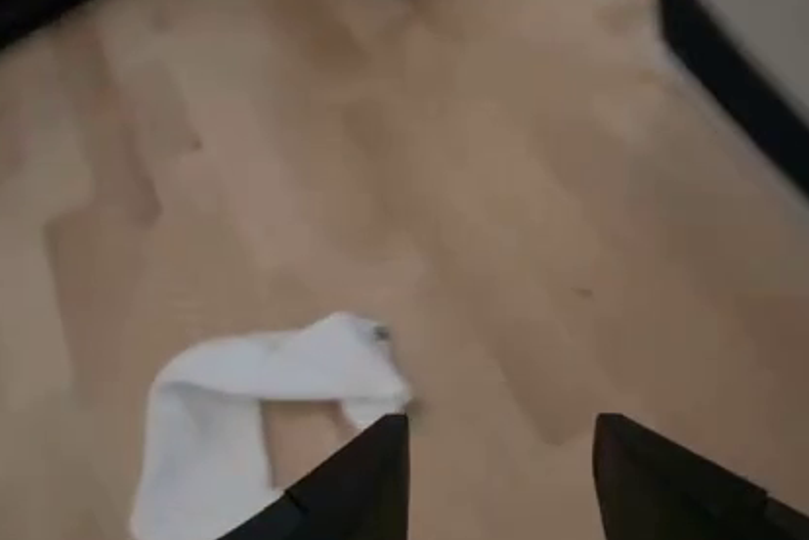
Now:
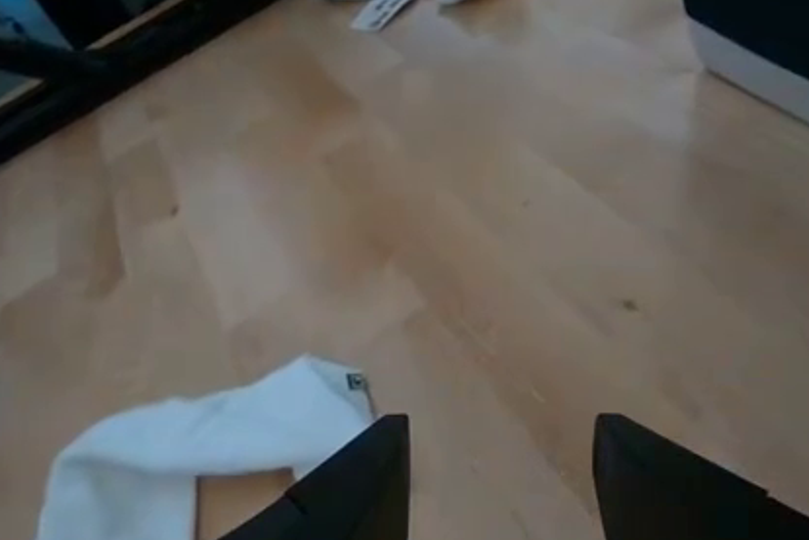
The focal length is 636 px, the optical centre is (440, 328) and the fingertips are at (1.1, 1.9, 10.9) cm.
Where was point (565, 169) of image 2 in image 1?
[546, 160]
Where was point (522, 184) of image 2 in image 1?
[510, 170]
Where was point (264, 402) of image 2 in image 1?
[310, 346]
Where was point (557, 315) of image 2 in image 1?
[533, 293]
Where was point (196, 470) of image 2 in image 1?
[261, 396]
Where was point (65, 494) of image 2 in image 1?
[163, 408]
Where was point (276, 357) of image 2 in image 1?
[312, 304]
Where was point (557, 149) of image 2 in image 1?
[541, 140]
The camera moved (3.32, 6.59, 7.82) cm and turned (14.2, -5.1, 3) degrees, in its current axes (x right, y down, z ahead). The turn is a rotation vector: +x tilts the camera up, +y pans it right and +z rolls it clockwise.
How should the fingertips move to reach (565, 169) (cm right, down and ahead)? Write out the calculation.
In image 1: (546, 160)
Lens distortion: small
With the camera's turn undone = (546, 160) rotated by (-14.2, 5.1, -3) degrees = (596, 313)
Parallax in y = 313 - 169 = 144 px
Pixels from centre = 313 - 328 = -15 px
Depth = (focal length × move down - pixels from centre × move ahead) / parallax = (636 × 6.59 - (-15) × 7.82) / 144 = (4191.24 - (-117.3)) / 144 = 4308.54 / 144 = 29.9 cm
Right of the camera = (x - centre x) × depth / focal length = (565 - 440) × 29.9 / 636 = 5.9 cm
Down from the camera = (y - centre y) × depth / focal length = (169 - 328) × 29.9 / 636 = -7.5 cm
Offset = (right, down, depth) - fingertips = (5.9, -7.5, 29.9) - (1.1, 1.9, 10.9) = (4.8, -9.4, 19.0) cm
Would the fingertips close on that exact spot? no
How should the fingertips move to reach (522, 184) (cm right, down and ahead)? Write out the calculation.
In image 1: (510, 170)
Lens distortion: small
With the camera's turn undone = (510, 170) rotated by (-14.2, 5.1, -3) degrees = (561, 325)
Parallax in y = 325 - 184 = 141 px
Pixels from centre = 325 - 328 = -3 px
Depth = (focal length × move down - pixels from centre × move ahead) / parallax = (636 × 6.59 - (-3) × 7.82) / 141 = (4191.24 - (-23.46)) / 141 = 4214.7 / 141 = 29.9 cm
Right of the camera = (x - centre x) × depth / focal length = (522 - 440) × 29.9 / 636 = 3.9 cm
Down from the camera = (y - centre y) × depth / focal length = (184 - 328) × 29.9 / 636 = -6.8 cm
Offset = (right, down, depth) - fingertips = (3.9, -6.8, 29.9) - (1.1, 1.9, 10.9) = (2.8, -8.7, 19.0) cm
Would the fingertips close on that exact spot? no
